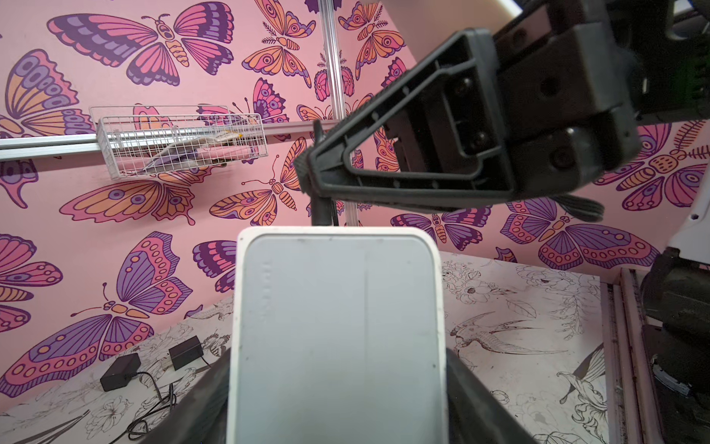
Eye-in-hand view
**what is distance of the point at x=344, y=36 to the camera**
0.863m

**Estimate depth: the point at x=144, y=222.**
0.529m

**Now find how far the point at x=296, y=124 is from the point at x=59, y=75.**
0.508m

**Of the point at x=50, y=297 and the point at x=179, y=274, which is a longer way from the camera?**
the point at x=179, y=274

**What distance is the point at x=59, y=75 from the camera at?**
0.426m

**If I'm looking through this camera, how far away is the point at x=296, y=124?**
0.788m

